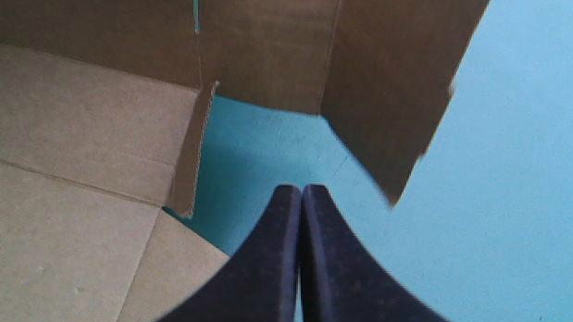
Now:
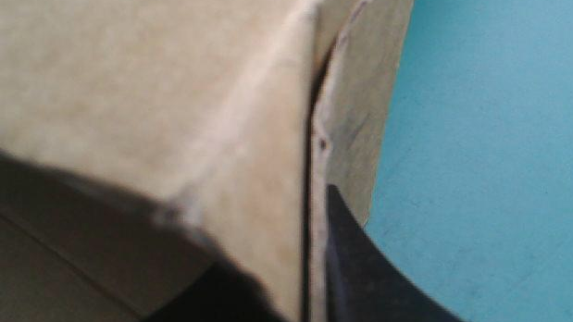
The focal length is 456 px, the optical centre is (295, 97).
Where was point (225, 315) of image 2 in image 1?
on the gripper
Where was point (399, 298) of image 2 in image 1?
on the gripper
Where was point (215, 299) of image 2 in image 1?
on the gripper
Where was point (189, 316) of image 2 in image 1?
on the gripper
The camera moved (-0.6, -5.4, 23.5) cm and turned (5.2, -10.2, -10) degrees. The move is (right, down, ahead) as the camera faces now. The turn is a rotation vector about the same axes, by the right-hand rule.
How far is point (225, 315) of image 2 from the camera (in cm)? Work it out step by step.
In image 1: it moves with the camera, so can't triangulate
Estimated depth: about 6.4 cm
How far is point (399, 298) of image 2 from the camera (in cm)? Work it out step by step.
In image 1: it moves with the camera, so can't triangulate
Estimated depth: about 7.1 cm
